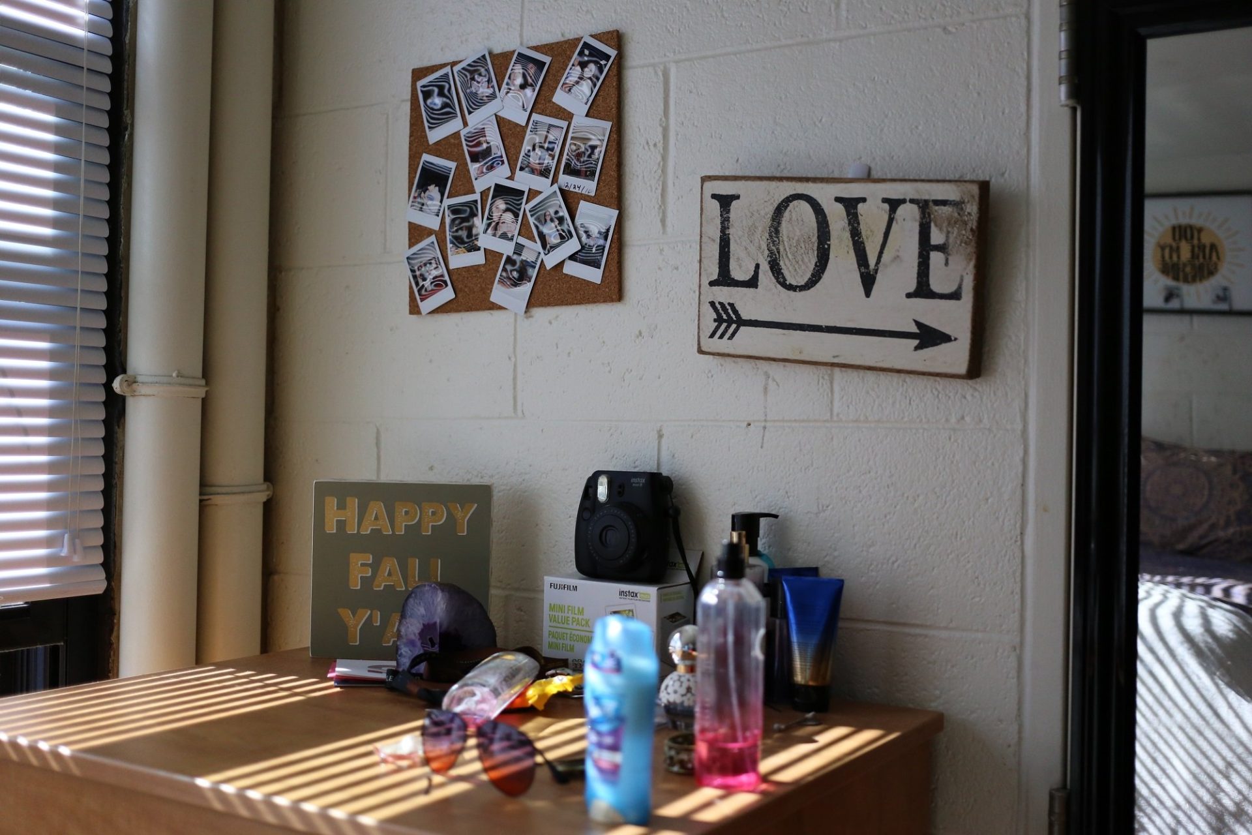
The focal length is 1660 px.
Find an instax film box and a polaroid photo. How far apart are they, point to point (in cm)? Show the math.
Instax film box: pixel (611, 600), depth ≈ 170.8 cm
Polaroid photo: pixel (591, 241), depth ≈ 182.4 cm
Gap across the image ≈ 38.1 cm
Depth gap = 182.4 - 170.8 = 11.6 cm
Total distance = sqrt(gap across the image^2 + depth gap^2) = sqrt(38.1^2 + 11.6^2) = 39.8 cm
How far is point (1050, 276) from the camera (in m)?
1.578
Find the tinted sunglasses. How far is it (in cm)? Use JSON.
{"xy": [492, 751], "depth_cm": 132.7}
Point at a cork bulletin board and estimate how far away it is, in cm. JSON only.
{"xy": [512, 140], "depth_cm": 187.9}
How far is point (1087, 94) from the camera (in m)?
1.569
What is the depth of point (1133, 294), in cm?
156.0
